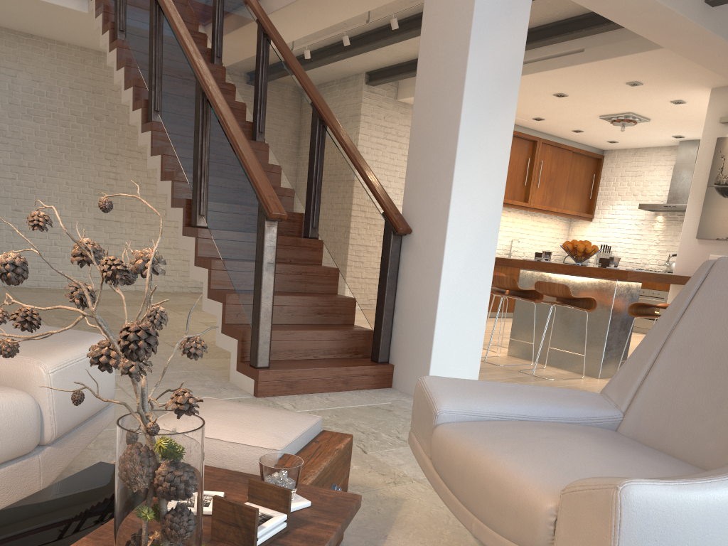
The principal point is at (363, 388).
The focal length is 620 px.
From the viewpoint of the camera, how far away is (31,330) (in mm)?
938

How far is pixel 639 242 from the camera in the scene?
9.92 meters

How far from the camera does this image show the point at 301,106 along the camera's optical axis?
479 centimetres

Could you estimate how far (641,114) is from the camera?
774 centimetres

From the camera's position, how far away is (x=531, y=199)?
956 cm

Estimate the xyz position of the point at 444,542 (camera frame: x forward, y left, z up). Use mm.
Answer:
(2034, -265, -506)

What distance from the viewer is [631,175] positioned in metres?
9.97

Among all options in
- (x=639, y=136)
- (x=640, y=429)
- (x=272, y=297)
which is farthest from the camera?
(x=639, y=136)

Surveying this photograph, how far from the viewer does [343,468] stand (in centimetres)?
183

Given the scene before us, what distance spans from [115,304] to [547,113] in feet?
19.6

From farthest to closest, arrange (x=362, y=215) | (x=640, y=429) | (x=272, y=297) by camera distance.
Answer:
(x=362, y=215) > (x=272, y=297) > (x=640, y=429)

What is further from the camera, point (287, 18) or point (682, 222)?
point (682, 222)

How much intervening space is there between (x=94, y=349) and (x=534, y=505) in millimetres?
988

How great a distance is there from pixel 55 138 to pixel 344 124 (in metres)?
3.58

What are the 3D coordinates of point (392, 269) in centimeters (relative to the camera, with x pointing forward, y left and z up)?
(400, -18, 77)

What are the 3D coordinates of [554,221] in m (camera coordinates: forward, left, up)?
(10.67, -3.28, 2.88)

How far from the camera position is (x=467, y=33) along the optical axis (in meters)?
3.45

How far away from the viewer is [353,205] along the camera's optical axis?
4311 millimetres

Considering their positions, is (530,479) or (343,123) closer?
(530,479)

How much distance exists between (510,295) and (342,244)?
5.66 feet

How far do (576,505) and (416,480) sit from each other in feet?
4.25

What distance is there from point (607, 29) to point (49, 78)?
20.0ft

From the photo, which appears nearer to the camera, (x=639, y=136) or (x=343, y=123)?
(x=343, y=123)
